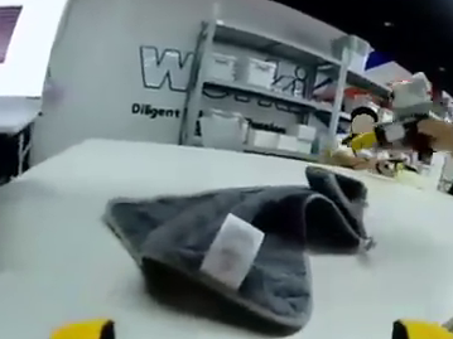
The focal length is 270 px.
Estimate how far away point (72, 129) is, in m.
2.08
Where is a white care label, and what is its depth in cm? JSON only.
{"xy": [227, 262], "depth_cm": 18.0}
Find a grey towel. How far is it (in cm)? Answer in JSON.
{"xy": [168, 233], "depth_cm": 21.6}
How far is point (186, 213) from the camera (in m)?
0.28
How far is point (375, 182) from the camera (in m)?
1.25
